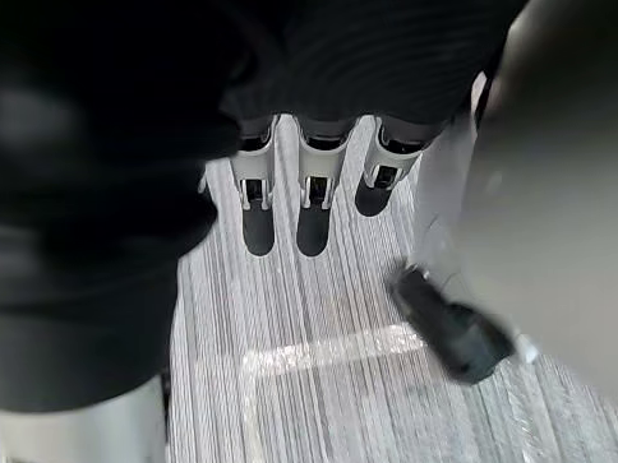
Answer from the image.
Along the optical axis, the surface at <538, 95> is offset behind the surface at <15, 203> by 6.9 centimeters.
Along the depth axis, the surface at <213, 308> lies beyond the surface at <323, 72> by 60.3 centimeters.
The actual distance between the surface at <323, 72> and the surface at <248, 19> is close to 1.9 centimeters.
